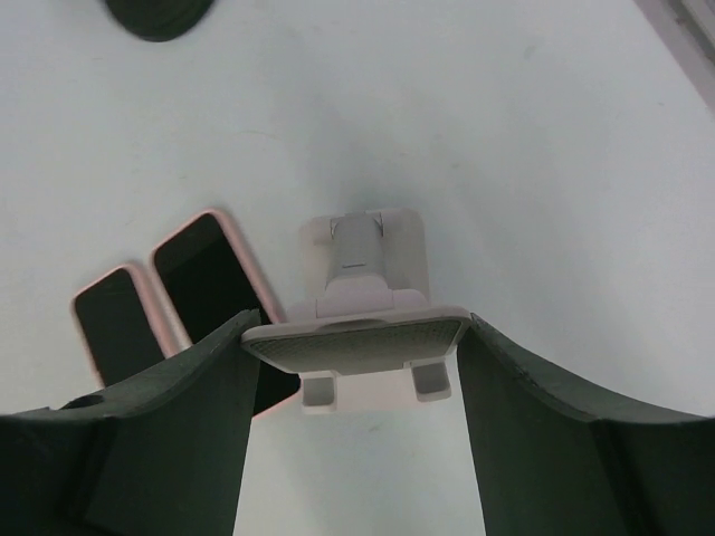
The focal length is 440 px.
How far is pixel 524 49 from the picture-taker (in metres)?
0.264

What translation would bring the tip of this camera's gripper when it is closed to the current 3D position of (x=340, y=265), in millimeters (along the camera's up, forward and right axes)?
(19, 12, -7)

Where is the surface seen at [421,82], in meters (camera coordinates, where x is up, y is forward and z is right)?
(0.123, 0.282, 0.038)

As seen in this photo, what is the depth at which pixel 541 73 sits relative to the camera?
10.31 inches

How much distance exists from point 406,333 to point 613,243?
0.189 m

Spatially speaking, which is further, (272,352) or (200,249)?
(200,249)

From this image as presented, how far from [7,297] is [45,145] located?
0.140m

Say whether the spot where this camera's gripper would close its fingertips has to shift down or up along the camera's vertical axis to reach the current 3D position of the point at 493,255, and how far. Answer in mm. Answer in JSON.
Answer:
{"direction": "up", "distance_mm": 27}

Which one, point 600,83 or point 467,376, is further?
point 600,83

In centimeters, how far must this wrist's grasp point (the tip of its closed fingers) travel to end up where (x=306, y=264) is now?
8.0

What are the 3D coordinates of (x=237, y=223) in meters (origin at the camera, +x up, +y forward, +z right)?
(0.035, 0.320, -0.092)

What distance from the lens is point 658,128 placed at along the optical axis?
0.806 ft

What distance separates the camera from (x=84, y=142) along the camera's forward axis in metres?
0.358

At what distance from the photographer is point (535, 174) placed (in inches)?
10.39

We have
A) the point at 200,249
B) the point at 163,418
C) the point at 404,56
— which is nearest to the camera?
the point at 163,418

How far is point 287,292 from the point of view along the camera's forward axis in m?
0.310

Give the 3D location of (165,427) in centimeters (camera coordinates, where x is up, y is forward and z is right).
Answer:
(-2.7, 7.5, -3.4)

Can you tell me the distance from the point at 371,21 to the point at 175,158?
175 mm

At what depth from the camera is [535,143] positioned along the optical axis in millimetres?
264

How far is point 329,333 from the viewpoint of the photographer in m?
0.118

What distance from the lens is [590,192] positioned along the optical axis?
0.256 meters

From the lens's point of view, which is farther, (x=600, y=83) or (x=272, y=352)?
(x=600, y=83)

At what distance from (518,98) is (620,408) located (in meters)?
0.241

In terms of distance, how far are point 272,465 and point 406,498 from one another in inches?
3.91

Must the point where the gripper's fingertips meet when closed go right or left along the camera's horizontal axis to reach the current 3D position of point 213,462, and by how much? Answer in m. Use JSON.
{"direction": "left", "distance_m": 0.032}

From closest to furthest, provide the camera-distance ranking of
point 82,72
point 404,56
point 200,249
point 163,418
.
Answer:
point 163,418 < point 404,56 < point 200,249 < point 82,72

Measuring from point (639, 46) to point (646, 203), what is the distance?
9.0cm
